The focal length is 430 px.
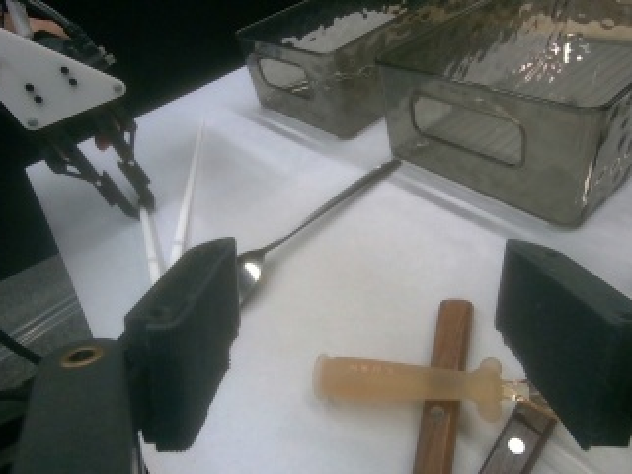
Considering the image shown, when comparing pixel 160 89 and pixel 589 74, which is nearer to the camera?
pixel 589 74

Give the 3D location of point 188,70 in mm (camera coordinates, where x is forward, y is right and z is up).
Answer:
(1281, -376, 495)

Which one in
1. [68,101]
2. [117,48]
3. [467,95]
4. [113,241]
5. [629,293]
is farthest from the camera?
[117,48]

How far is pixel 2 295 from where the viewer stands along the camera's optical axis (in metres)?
1.394

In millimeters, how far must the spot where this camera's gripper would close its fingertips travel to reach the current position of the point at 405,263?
146

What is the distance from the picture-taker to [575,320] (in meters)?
0.075

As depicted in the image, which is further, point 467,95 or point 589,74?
point 589,74

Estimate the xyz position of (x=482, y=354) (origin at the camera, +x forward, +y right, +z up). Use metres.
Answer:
(0.198, 0.078, -0.055)

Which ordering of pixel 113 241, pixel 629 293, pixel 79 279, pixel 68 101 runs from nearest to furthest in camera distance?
pixel 629 293 < pixel 68 101 < pixel 79 279 < pixel 113 241

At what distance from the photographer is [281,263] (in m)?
0.277

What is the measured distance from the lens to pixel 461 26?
327 mm

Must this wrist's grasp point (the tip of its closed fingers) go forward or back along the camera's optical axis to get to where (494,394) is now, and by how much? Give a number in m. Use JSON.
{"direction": "forward", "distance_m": 0.051}

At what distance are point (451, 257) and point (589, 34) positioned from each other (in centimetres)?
32.0

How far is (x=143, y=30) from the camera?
3.846 ft

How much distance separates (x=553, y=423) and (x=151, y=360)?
159mm

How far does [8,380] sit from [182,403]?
1.358m

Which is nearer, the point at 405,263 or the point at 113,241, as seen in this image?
the point at 405,263

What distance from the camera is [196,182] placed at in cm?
37.9

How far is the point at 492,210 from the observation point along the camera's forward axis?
0.267 m

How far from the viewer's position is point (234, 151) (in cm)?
40.5

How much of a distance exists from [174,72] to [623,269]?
1295 millimetres

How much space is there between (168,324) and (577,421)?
73 mm

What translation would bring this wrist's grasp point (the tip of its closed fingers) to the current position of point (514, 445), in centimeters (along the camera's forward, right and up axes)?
(4.5, 6.2, -7.1)

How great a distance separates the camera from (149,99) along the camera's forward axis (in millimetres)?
1271

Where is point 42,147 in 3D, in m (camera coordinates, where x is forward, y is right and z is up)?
(0.305, -0.192, 0.063)

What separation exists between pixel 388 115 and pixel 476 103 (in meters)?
0.083

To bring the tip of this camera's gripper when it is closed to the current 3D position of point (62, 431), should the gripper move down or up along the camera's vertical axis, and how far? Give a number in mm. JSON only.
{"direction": "down", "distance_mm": 17}
